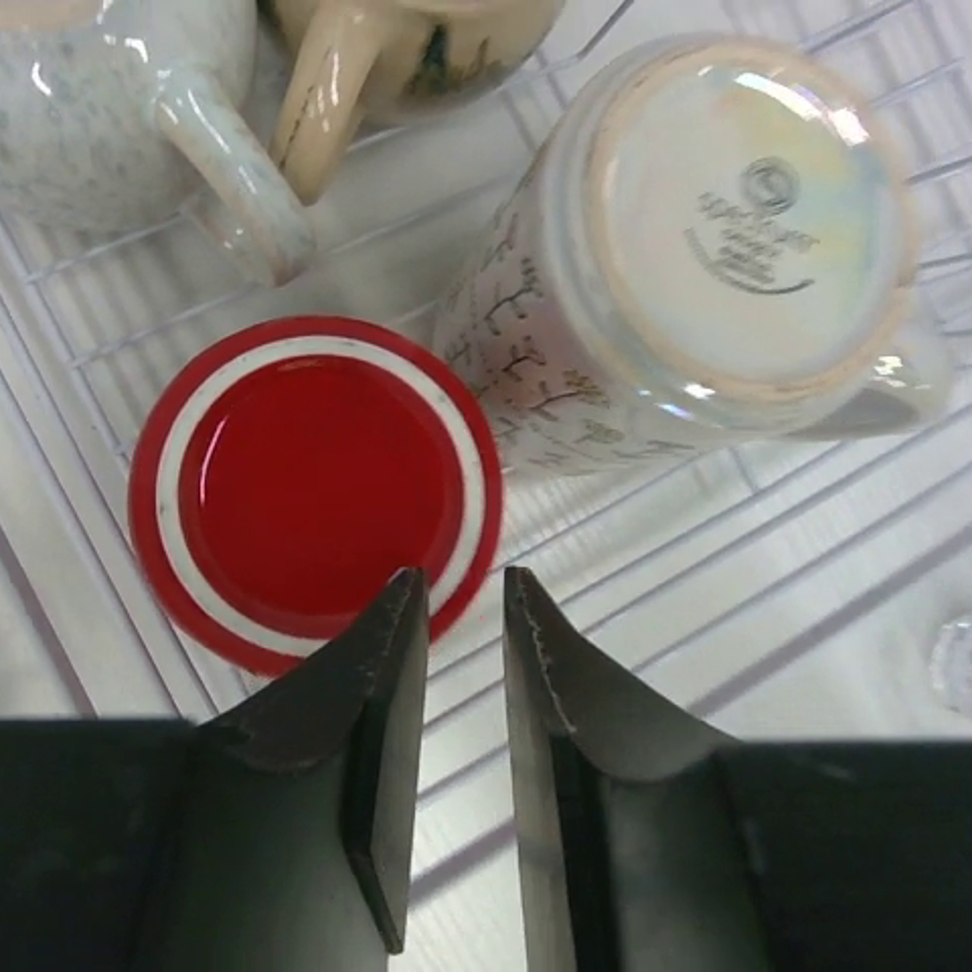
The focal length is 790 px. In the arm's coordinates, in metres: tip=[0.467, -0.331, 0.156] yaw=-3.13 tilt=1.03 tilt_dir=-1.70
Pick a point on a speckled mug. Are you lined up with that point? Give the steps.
Speckled mug: pixel (86, 112)
Where the gripper would land, going straight down: (440, 590)
Offset right in the picture ≈ -0.080 m
Offset up in the picture ≈ 0.104 m
Picture right, in the arm's axes = (cos(yaw), sin(yaw)) = (cos(-3.13), sin(-3.13)) = (-1.000, -0.012)
Picture up, in the arm's axes = (-sin(yaw), cos(yaw)) = (0.012, -1.000)
Move = offset right × picture right + offset up × picture up = -0.080 × (-1.000, -0.012) + 0.104 × (0.012, -1.000) = (0.081, -0.103) m
Target = tip + move = (0.467, -0.331) + (0.081, -0.103) = (0.548, -0.434) m
Length of the move = √(0.081² + (-0.103)²) = 0.131 m
Lined up (within 0.02 m)? 0.131 ≥ 0.02, so no
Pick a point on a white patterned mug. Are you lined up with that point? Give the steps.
White patterned mug: pixel (687, 284)
Where the gripper would land, going straight down: (440, 590)
Offset right in the picture ≈ 0.043 m
Offset up in the picture ≈ 0.060 m
Picture right, in the arm's axes = (cos(yaw), sin(yaw)) = (cos(-3.13), sin(-3.13)) = (-1.000, -0.012)
Picture up, in the arm's axes = (-sin(yaw), cos(yaw)) = (0.012, -1.000)
Move = offset right × picture right + offset up × picture up = 0.043 × (-1.000, -0.012) + 0.060 × (0.012, -1.000) = (-0.042, -0.061) m
Target = tip + move = (0.467, -0.331) + (-0.042, -0.061) = (0.425, -0.392) m
Length of the move = √((-0.042)² + (-0.061)²) = 0.074 m
Lined up (within 0.02 m)? 0.074 ≥ 0.02, so no
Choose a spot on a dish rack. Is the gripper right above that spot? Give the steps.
Dish rack: pixel (679, 565)
Where the gripper would land, going straight down: (440, 590)
Offset right in the picture ≈ 0.113 m
Offset up in the picture ≈ 0.011 m
Picture right, in the arm's axes = (cos(yaw), sin(yaw)) = (cos(-3.13), sin(-3.13)) = (-1.000, -0.012)
Picture up, in the arm's axes = (-sin(yaw), cos(yaw)) = (0.012, -1.000)
Move = offset right × picture right + offset up × picture up = 0.113 × (-1.000, -0.012) + 0.011 × (0.012, -1.000) = (-0.113, -0.012) m
Target = tip + move = (0.467, -0.331) + (-0.113, -0.012) = (0.354, -0.343) m
Length of the move = √((-0.113)² + (-0.012)²) = 0.114 m
Lined up (within 0.02 m)? 0.114 ≥ 0.02, so no
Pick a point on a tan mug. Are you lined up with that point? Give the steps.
Tan mug: pixel (391, 61)
Where the gripper would land, going straight down: (440, 590)
Offset right in the picture ≈ -0.010 m
Offset up in the picture ≈ 0.137 m
Picture right, in the arm's axes = (cos(yaw), sin(yaw)) = (cos(-3.13), sin(-3.13)) = (-1.000, -0.012)
Picture up, in the arm's axes = (-sin(yaw), cos(yaw)) = (0.012, -1.000)
Move = offset right × picture right + offset up × picture up = -0.010 × (-1.000, -0.012) + 0.137 × (0.012, -1.000) = (0.012, -0.137) m
Target = tip + move = (0.467, -0.331) + (0.012, -0.137) = (0.479, -0.468) m
Length of the move = √(0.012² + (-0.137)²) = 0.138 m
Lined up (within 0.02 m)? 0.138 ≥ 0.02, so no
